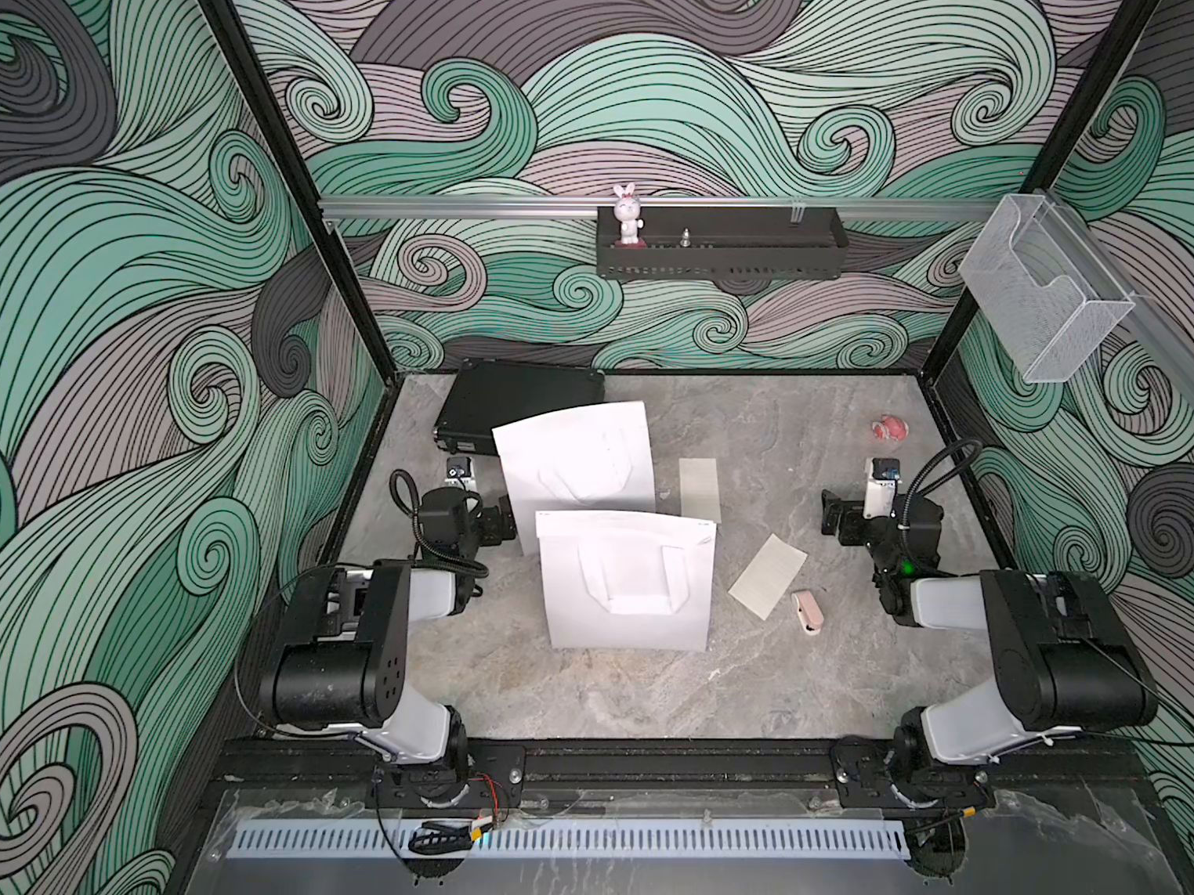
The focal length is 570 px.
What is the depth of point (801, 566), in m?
0.944
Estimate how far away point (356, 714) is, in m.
0.448
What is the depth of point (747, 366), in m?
1.271
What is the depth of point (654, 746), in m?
0.779
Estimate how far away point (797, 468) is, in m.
1.081
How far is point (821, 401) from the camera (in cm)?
119.6
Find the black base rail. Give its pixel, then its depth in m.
(1062, 774), 0.756 m
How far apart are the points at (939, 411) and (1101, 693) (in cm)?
87.7
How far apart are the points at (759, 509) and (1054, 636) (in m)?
0.564
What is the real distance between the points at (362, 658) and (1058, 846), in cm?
85.1
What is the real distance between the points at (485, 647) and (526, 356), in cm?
61.0
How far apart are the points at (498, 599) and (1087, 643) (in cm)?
74.5
